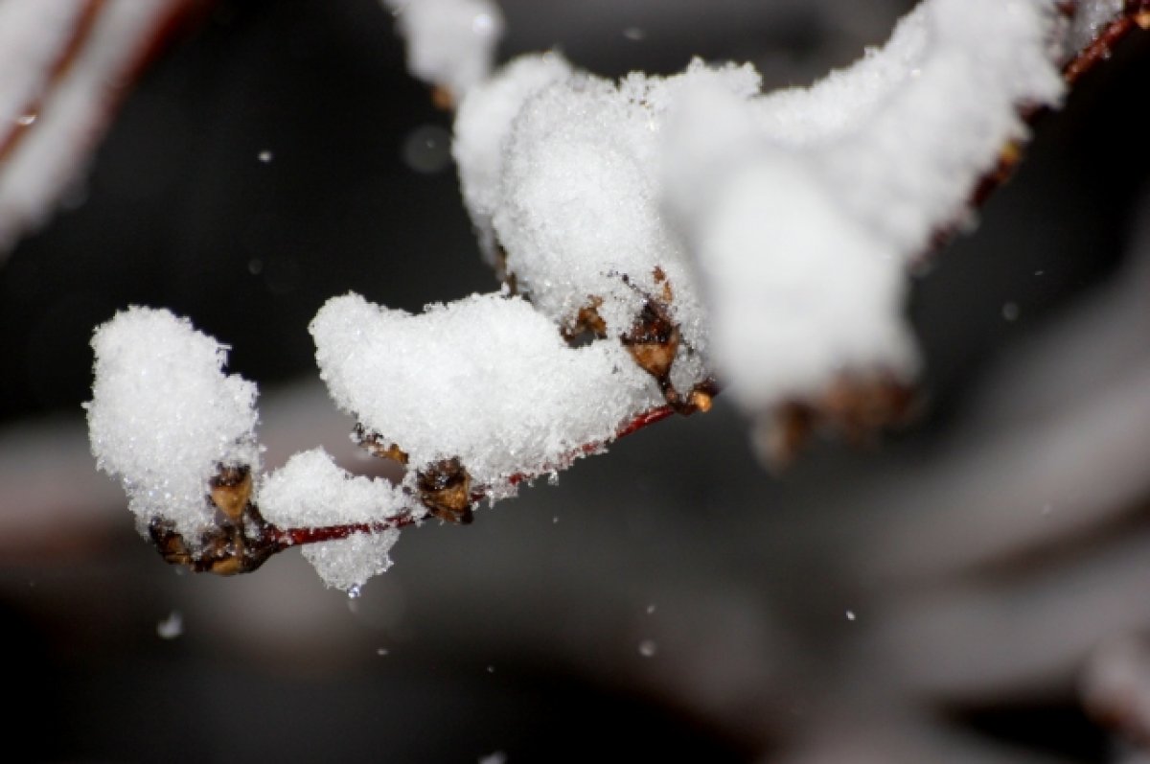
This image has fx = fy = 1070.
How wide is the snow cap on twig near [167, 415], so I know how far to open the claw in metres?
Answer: 0.012
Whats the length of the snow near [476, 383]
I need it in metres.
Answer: 0.023
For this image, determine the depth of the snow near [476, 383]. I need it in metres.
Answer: 0.074
